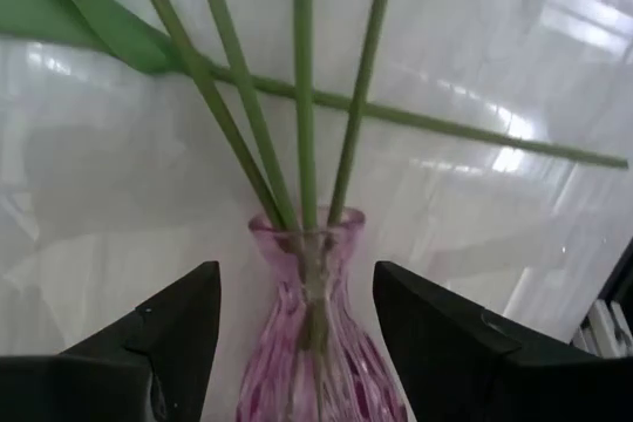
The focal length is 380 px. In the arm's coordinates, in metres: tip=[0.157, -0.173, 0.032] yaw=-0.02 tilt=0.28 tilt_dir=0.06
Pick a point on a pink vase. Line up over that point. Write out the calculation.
Pink vase: at (318, 340)
Where the gripper would land: (267, 239)
Gap right in the picture ≈ 0.015 m
Gap up in the picture ≈ -0.037 m
Picture right, in the arm's axes = (cos(yaw), sin(yaw)) = (cos(-0.02), sin(-0.02)) = (1.000, -0.020)
Picture up, in the arm's axes = (-sin(yaw), cos(yaw)) = (0.020, 1.000)
Move = gap right × picture right + gap up × picture up = 0.015 × (1.000, -0.020) + (-0.037) × (0.020, 1.000) = (0.014, -0.037) m
Target = tip + move = (0.157, -0.173) + (0.014, -0.037) = (0.171, -0.210) m
Length of the move = √(0.014² + (-0.037)²) = 0.040 m
Lined up already (within 0.02 m)? 0.040 ≥ 0.02, so no
